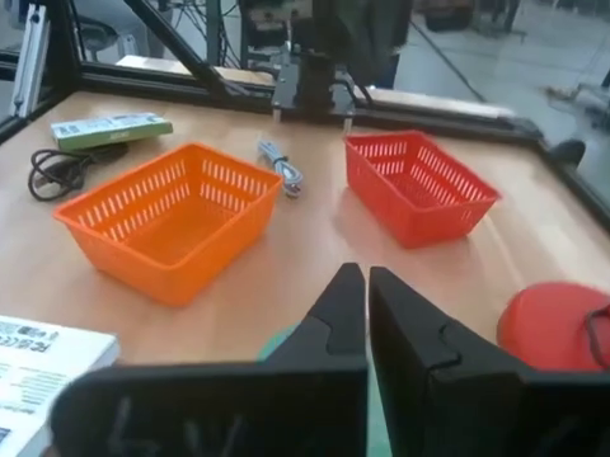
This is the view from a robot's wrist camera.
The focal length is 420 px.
Along the gripper's pointing direction, how far is the fingertip plane from the box at (0, 376)? Tell me briefly.
9.0 centimeters.
Before grasping the box at (0, 376), what lateral and vertical alignment move is needed? Tell me briefly.
Just 19.8 centimeters left and 10.4 centimeters down.
